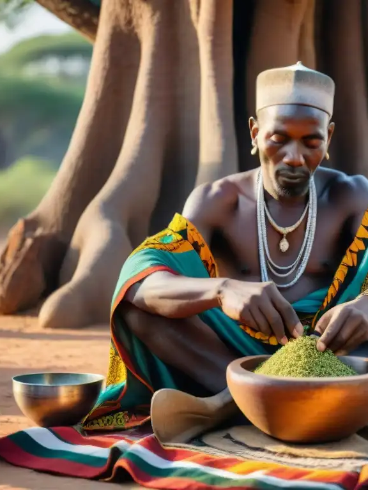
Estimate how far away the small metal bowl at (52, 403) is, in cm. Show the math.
Edges: (12, 386), (102, 386)
True span ≈ 34.9 cm
Span in pixels = 102 - 12 = 90 px
Focal length ≈ 930 px
Depth = focal length * true span / span in pixels = 930 * 34.9 / 90 = 360.6 cm
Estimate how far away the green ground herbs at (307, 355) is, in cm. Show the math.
Edges: (254, 372), (356, 372)
True span ≈ 34.2 cm
Span in pixels = 356 - 254 = 102 px
Depth = focal length * true span / span in pixels = 930 * 34.2 / 102 = 311.8 cm
